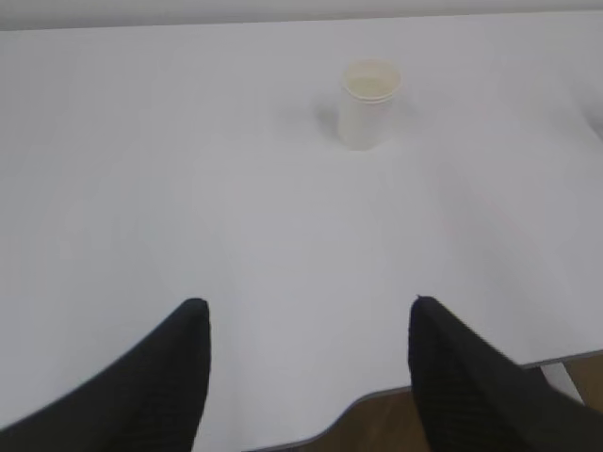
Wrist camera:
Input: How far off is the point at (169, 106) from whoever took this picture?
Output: The estimated depth of the point at (169, 106) from the camera is 22.5 inches.
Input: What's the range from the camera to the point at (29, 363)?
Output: Along the camera's viewing axis, the point at (29, 363) is 15.0 inches out.
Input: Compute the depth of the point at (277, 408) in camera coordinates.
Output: Measured from the camera, the point at (277, 408) is 14.5 inches away.
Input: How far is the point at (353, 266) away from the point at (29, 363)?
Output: Between the point at (353, 266) and the point at (29, 363), the distance is 11.4 inches.
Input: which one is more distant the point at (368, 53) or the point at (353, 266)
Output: Between the point at (368, 53) and the point at (353, 266), the more distant from the lens is the point at (368, 53).
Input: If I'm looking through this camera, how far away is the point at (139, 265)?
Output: The z-distance from the camera to the point at (139, 265) is 17.3 inches.
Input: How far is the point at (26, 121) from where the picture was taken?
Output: From where the picture was taken, the point at (26, 121) is about 21.5 inches away.
